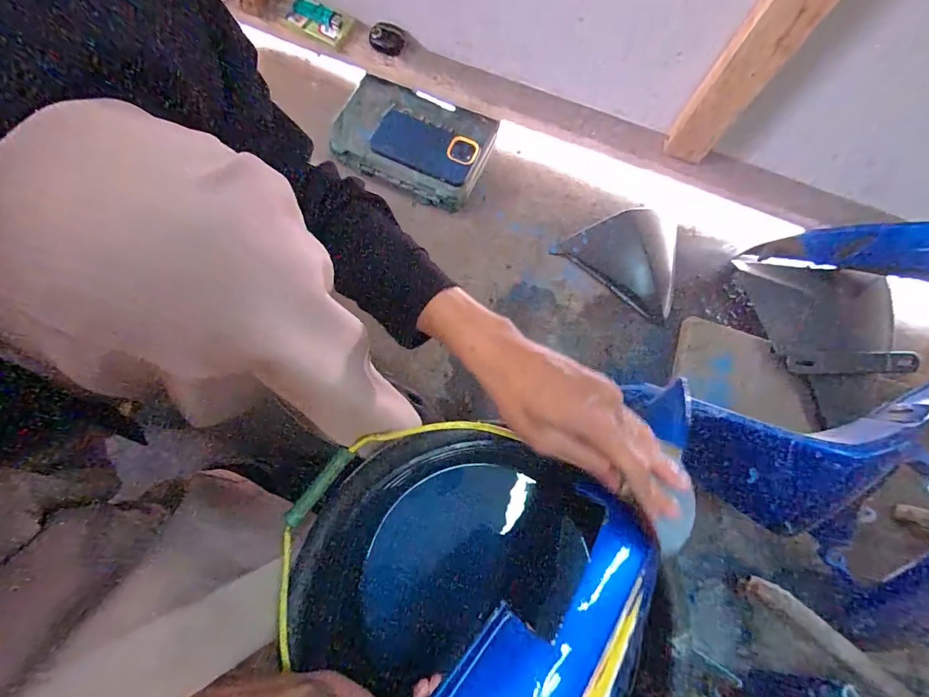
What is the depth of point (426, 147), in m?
0.676
